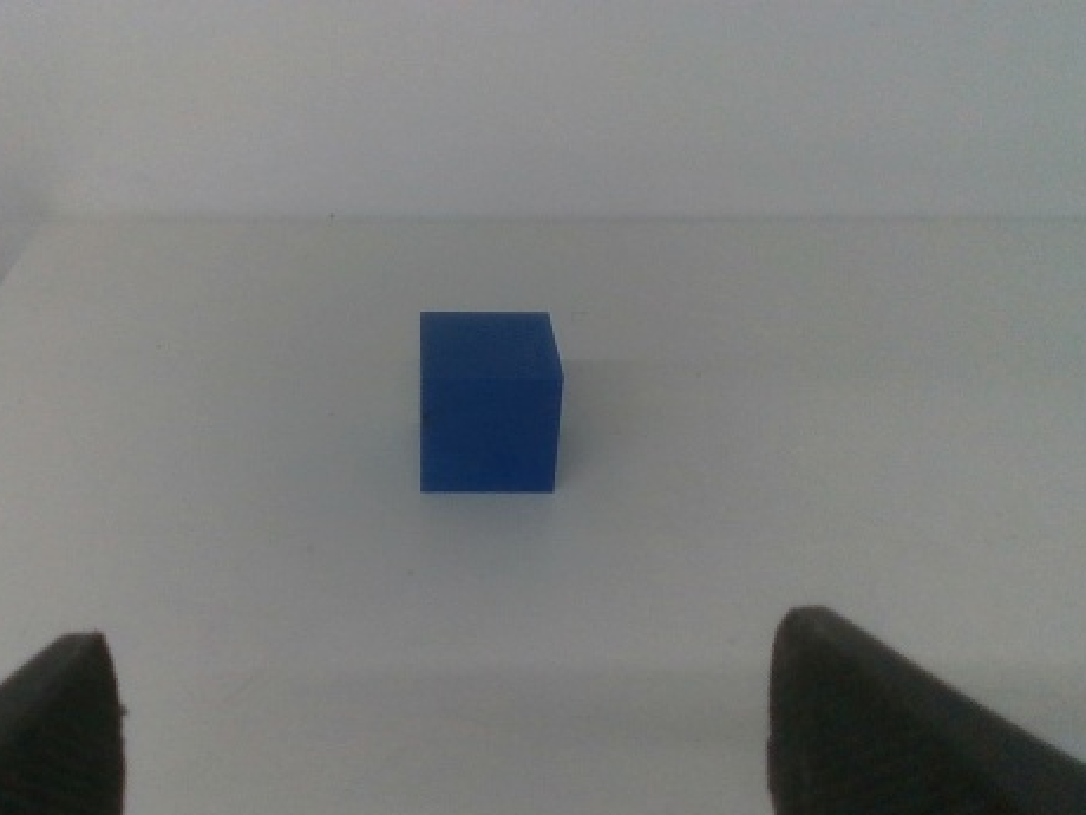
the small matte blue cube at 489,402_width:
49mm
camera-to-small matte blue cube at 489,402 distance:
371mm
